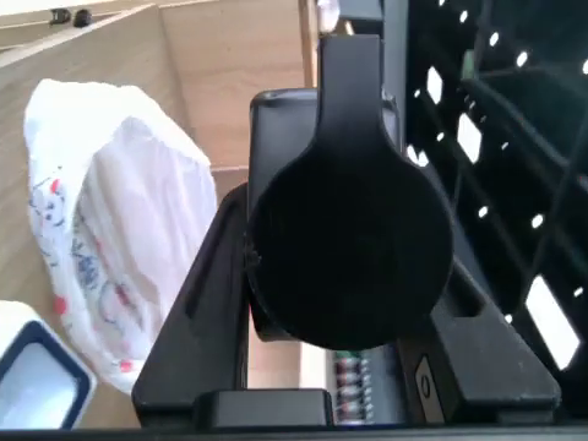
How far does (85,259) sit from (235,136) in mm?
445

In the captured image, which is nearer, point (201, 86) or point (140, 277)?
point (140, 277)

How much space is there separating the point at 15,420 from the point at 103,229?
0.248 metres

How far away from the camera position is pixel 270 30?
2.307 feet

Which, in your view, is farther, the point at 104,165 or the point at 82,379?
the point at 104,165

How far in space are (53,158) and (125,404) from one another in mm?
367

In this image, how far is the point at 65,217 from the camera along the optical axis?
12.70 inches

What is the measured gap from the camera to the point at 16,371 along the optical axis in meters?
0.270

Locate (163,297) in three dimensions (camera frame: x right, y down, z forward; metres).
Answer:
(-0.181, 0.106, 0.546)

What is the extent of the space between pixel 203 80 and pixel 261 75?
11.1 cm

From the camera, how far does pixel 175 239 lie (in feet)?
1.642

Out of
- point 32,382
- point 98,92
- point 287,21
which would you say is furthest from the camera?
point 287,21

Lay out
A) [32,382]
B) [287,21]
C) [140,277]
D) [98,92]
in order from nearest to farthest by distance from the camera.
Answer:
[32,382] → [98,92] → [140,277] → [287,21]

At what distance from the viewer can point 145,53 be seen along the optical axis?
629 millimetres

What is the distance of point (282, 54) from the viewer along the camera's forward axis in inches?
28.56

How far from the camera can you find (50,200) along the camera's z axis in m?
0.326

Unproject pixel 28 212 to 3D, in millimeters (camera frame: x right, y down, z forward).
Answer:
(-251, -8, 365)

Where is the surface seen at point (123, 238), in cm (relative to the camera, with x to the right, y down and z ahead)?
(-21.7, 2.2, 49.8)

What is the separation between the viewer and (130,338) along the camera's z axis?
53.0 centimetres

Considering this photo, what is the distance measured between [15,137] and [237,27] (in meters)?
0.467

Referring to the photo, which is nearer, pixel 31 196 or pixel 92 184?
pixel 31 196

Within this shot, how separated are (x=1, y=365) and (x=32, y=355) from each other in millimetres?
30

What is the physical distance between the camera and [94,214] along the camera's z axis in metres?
0.458
